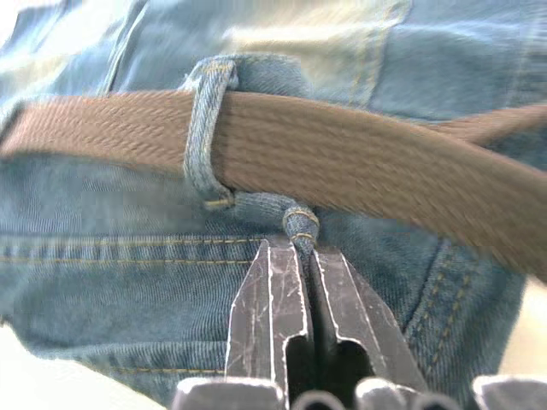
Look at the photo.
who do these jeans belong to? can't tell from the photo
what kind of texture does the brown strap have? it has a woven, braided-looking texture.
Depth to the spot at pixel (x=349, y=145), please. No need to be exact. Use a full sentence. The range from the camera to the spot at pixel (x=349, y=145) is 92 millimetres.
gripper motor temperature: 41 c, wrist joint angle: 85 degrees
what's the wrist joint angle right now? 85 degrees
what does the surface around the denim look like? pale and plain, nearly white
